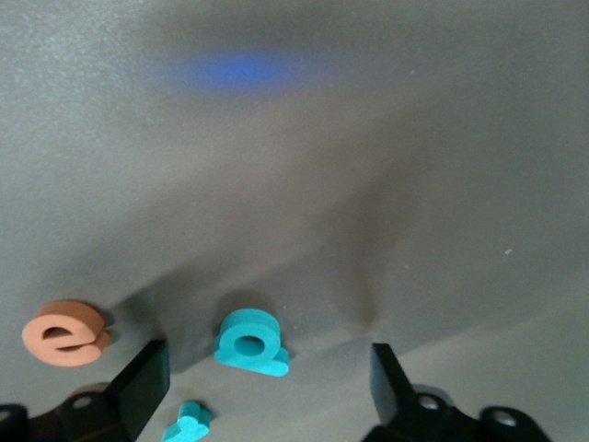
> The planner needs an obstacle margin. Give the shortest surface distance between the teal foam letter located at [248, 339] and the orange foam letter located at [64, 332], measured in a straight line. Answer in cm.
4.0
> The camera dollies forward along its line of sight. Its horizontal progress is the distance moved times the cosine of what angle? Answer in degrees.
63
